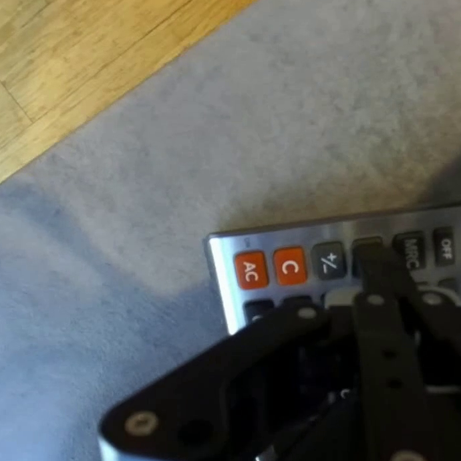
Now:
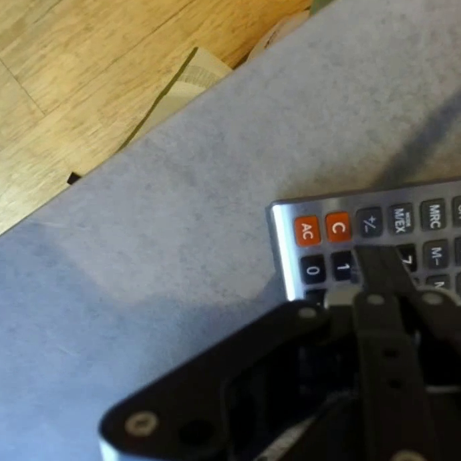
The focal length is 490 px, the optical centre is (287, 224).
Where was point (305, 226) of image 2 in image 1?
[248, 266]
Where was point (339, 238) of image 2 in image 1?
[290, 280]
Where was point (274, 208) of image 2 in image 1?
[212, 241]
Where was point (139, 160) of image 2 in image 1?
[45, 180]
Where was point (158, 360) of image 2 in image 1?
[79, 421]
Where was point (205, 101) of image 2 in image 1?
[123, 108]
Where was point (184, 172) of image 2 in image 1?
[100, 196]
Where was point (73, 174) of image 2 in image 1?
hidden
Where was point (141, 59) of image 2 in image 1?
[131, 64]
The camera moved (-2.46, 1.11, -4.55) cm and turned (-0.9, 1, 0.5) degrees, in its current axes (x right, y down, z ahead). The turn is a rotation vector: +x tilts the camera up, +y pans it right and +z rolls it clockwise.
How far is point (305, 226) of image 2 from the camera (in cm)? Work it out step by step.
In image 1: (248, 266)
Lens distortion: small
Without the rotation = (248, 266) rotated by (0.9, -1, -0.5) degrees = (240, 259)
Parallax in x = 240 − 305 = -65 px
Pixels from centre = 240 − 287 = -47 px
Depth = (focal length × move right − pixels from centre × move ahead) ÷ parallax = (490 × (-2.46) − (-47) × (-4.55)) ÷ (-65) = (-1205.4 − 213.85) ÷ (-65) = -1419.25 ÷ (-65) = 21.8 cm
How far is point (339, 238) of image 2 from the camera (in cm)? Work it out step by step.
In image 1: (290, 280)
Lens distortion: small
Without the rotation = (290, 280) rotated by (0.9, -1, -0.5) degrees = (282, 272)
Parallax in x = 282 − 339 = -57 px
Pixels from centre = 282 − 287 = -5 px
Depth = (focal length × move right − pixels from centre × move ahead) ÷ parallax = (490 × (-2.46) − (-5) × (-4.55)) ÷ (-57) = (-1205.4 − 22.75) ÷ (-57) = -1228.15 ÷ (-57) = 21.5 cm
